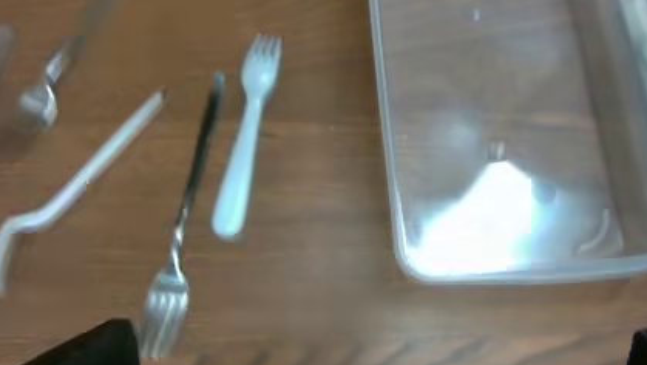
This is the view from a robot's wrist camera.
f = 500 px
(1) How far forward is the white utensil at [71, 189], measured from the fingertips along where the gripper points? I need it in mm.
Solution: Close to 233 millimetres.
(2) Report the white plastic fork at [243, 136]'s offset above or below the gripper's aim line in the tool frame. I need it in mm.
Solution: The up/down offset of the white plastic fork at [243, 136] from the tool axis, in the gripper's own frame, is 69 millimetres down.
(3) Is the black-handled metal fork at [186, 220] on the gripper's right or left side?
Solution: Easy: left.
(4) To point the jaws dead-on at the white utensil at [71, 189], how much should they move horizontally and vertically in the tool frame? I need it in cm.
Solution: The sideways and vertical offset from the gripper's axis to the white utensil at [71, 189] is 21.8 centimetres left and 9.5 centimetres down.
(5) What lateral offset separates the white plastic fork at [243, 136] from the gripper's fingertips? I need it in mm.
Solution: Maybe 102 millimetres left.
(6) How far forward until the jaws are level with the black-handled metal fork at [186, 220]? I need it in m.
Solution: 0.223 metres or so.
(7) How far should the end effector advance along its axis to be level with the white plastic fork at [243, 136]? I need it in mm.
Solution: About 266 millimetres, forward only.
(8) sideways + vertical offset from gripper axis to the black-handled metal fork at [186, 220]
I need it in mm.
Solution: Move the gripper 137 millimetres left and 113 millimetres down.
